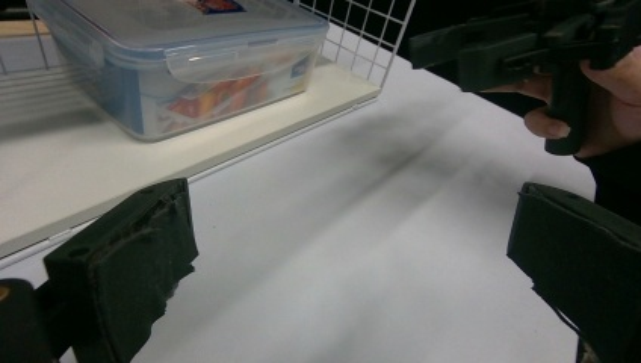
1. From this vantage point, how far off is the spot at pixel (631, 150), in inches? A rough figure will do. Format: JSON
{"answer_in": 9}
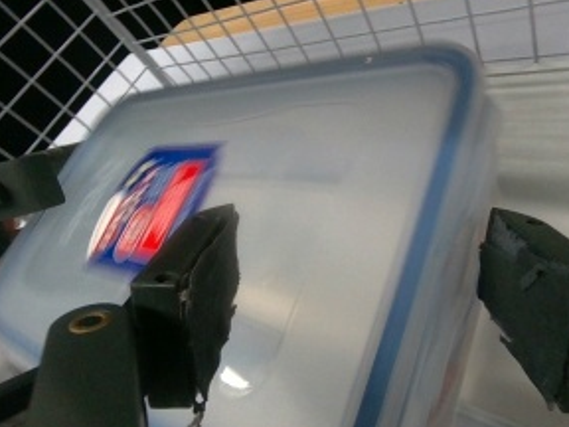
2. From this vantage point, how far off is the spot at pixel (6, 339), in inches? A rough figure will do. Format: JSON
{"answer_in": 7}
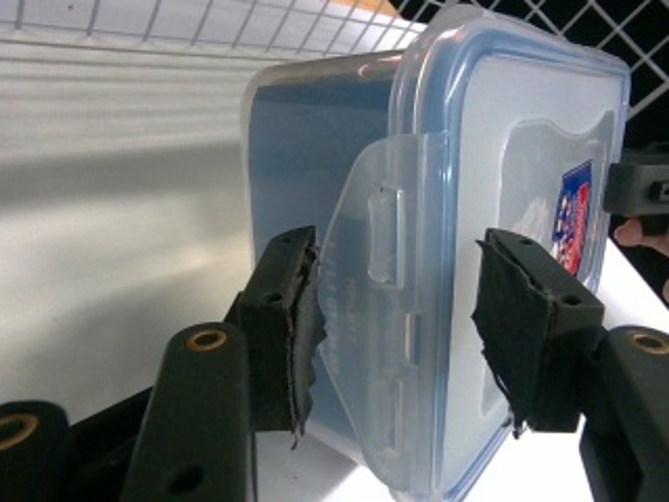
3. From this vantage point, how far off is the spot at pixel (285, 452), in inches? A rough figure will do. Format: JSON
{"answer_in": 6}
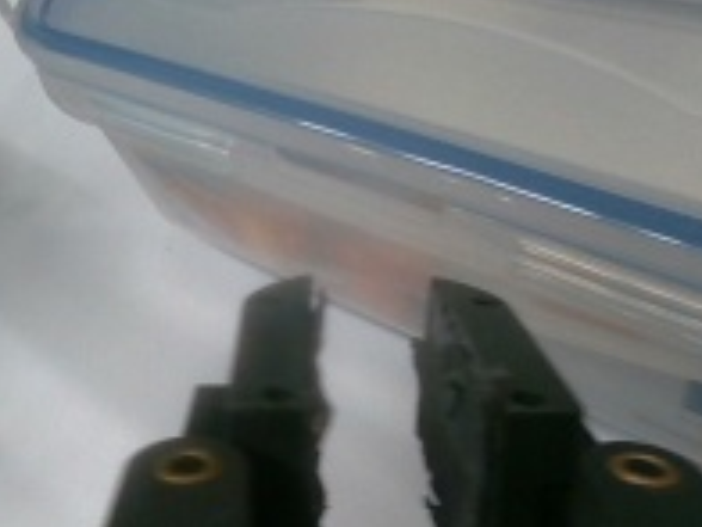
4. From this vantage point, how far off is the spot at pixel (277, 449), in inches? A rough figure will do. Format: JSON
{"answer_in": 3}
